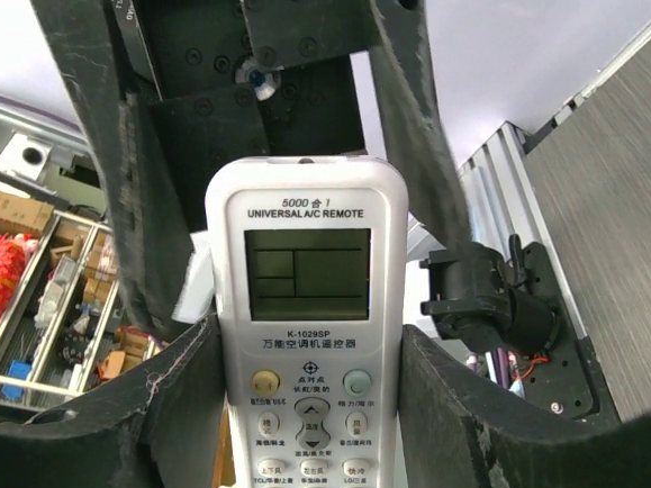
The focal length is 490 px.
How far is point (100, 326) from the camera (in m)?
3.500
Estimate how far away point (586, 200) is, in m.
0.509
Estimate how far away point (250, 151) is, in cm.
17.9
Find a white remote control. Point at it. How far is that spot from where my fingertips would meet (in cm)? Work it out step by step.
Where the fingertips would meet: pixel (313, 326), depth ≈ 14.9 cm
White remote control: pixel (305, 213), depth ≈ 11.4 cm
Forward = object depth − fingertip depth = 11.4 − 14.9 = -3.5 cm
Right of the fingertips ≈ -0.1 cm
Down from the fingertips ≈ -3.1 cm
Distance = √(forward² + right² + down²) = √((-3.5)² + (-0.1)² + (-3.1)²) = 4.7 cm
